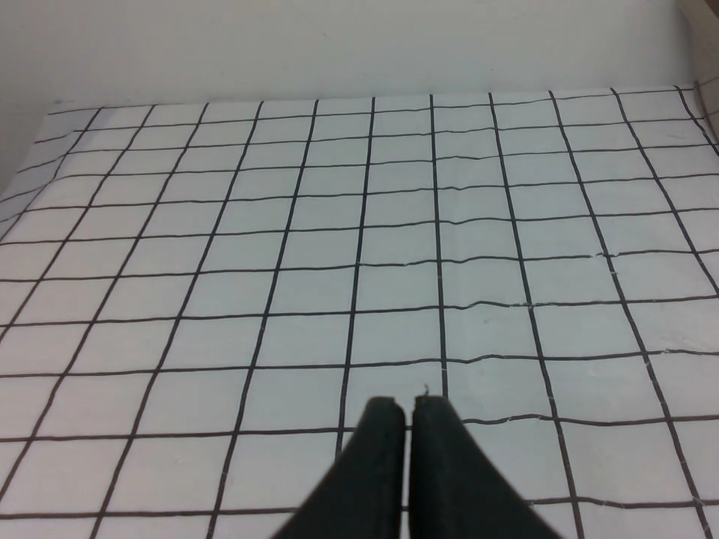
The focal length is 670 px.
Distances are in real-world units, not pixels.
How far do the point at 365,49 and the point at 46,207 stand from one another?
0.260 metres

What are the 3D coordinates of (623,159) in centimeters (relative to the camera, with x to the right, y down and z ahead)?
(17.8, -7.5, 45.1)

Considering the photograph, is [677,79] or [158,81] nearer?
[677,79]

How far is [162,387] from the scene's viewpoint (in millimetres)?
323

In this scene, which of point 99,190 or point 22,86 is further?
point 22,86

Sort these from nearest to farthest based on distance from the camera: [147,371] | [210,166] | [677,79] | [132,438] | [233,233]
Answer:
[132,438], [147,371], [233,233], [210,166], [677,79]

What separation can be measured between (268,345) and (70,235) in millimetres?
174

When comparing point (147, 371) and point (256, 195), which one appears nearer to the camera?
point (147, 371)

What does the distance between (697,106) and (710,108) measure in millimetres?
41

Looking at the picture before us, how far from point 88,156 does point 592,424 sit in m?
0.408

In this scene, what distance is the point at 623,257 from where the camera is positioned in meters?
0.369

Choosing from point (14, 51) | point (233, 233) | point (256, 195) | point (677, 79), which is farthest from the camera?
point (14, 51)

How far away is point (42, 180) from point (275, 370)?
10.74 inches

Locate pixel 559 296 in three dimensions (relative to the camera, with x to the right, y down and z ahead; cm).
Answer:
(10.4, 1.4, 34.8)

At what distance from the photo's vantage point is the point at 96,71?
1.878 feet

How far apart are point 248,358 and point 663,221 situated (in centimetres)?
25.0

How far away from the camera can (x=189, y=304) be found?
0.370 meters

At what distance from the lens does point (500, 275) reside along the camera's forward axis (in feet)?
1.202

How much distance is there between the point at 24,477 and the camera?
0.947 feet

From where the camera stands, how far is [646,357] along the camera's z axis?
31.0 centimetres

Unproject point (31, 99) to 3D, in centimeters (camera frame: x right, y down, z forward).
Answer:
(-27.8, -14.5, 59.4)

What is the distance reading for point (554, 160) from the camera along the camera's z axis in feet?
1.499

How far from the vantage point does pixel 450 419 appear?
103 mm
